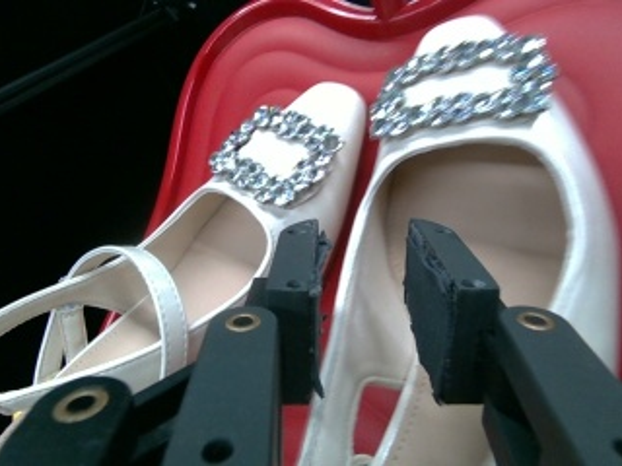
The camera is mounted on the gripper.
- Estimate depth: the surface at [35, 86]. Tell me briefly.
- Depth: 93.6 cm.
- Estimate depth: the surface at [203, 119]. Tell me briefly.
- Depth: 27.3 cm.
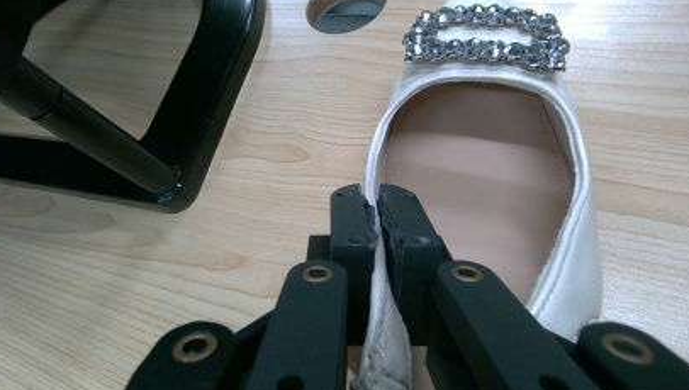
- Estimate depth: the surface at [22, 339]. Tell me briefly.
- Depth: 18.0 cm.
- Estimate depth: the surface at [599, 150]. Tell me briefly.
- Depth: 15.2 cm.
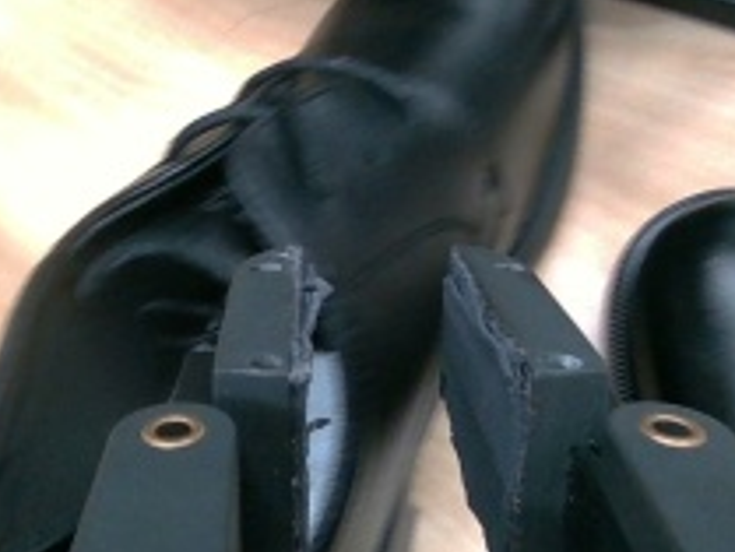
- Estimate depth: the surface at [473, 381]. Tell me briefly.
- Depth: 9.3 cm.
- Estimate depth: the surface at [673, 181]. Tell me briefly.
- Depth: 23.5 cm.
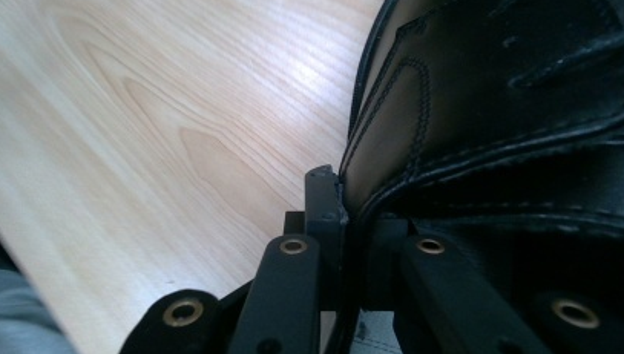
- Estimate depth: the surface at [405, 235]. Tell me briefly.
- Depth: 7.9 cm.
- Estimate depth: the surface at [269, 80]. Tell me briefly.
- Depth: 19.3 cm.
